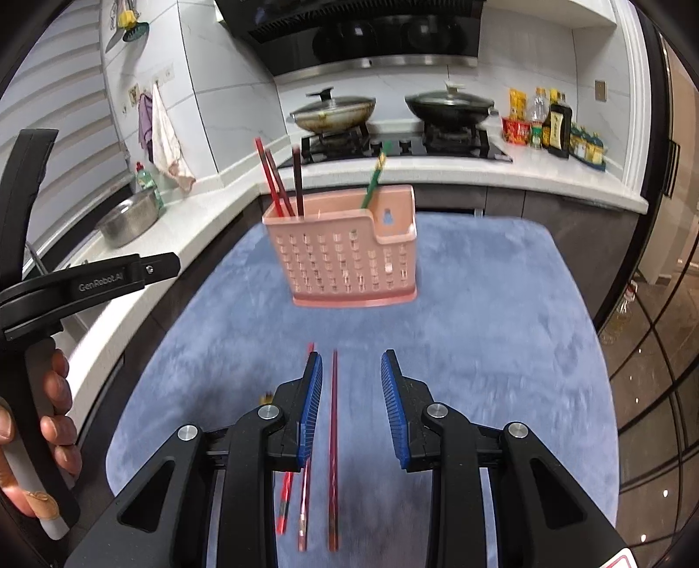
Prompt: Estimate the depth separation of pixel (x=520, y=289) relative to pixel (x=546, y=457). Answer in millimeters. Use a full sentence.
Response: The front-to-back separation from pixel (x=546, y=457) back to pixel (x=520, y=289) is 305 millimeters.

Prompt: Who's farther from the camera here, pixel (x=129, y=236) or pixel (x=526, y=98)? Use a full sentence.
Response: Between pixel (x=129, y=236) and pixel (x=526, y=98), the one lying at greater depth is pixel (x=526, y=98).

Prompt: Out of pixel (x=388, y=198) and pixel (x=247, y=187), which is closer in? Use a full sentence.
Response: Measured from the camera, the closer of pixel (x=388, y=198) and pixel (x=247, y=187) is pixel (x=388, y=198).

